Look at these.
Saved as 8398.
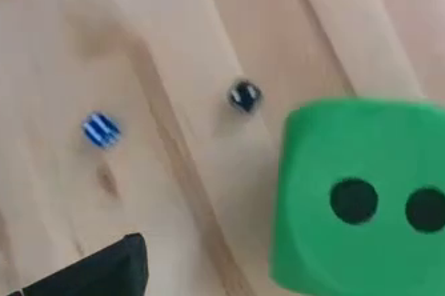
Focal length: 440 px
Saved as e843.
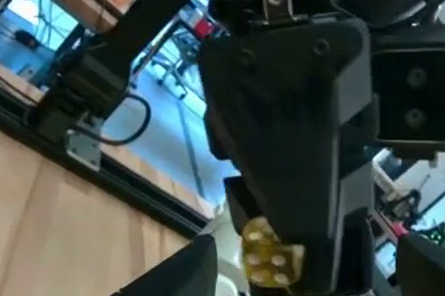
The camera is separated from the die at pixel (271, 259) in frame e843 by 10.5 centimetres.
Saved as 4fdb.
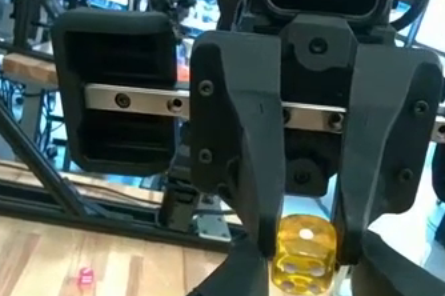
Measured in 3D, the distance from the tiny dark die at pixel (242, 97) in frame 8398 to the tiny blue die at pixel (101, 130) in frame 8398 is 7.5 centimetres.
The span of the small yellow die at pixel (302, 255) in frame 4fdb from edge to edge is 1.3 centimetres.
